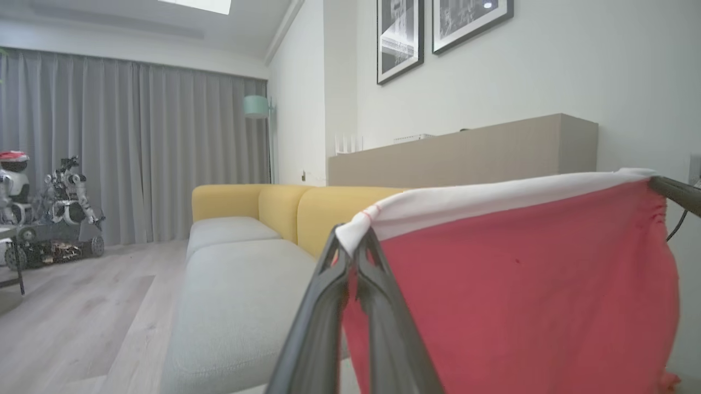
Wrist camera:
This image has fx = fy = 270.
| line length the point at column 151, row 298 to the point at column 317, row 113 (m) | 1.70 |
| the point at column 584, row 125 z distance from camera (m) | 0.74 |
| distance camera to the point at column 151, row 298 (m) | 1.59 |
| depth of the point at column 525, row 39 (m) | 0.98 |
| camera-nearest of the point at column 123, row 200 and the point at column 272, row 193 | point at column 272, row 193 |
